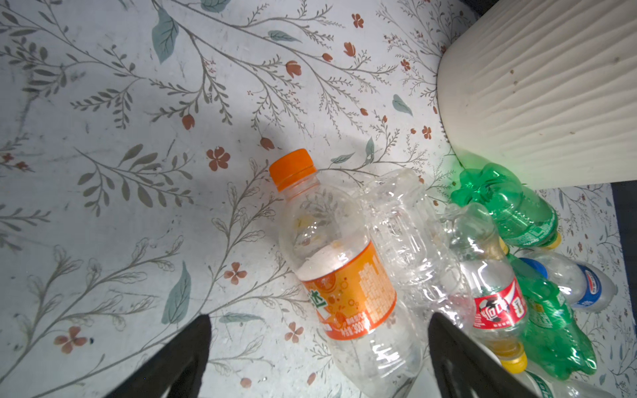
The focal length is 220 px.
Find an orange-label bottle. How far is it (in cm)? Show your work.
Position in the image: (352, 295)
Edges: (317, 312), (388, 278)
Size in the image = sqrt((388 - 317)**2 + (312 - 278)**2) = 79 px
Real size ~ 5.0 cm
Depth = focal length * real size / size in the image = 220 * 5.0 / 79 = 13.9 cm
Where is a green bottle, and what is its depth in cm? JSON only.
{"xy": [525, 217], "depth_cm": 23.5}
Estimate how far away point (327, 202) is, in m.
0.145
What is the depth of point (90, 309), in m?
0.126
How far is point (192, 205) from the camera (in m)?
0.155
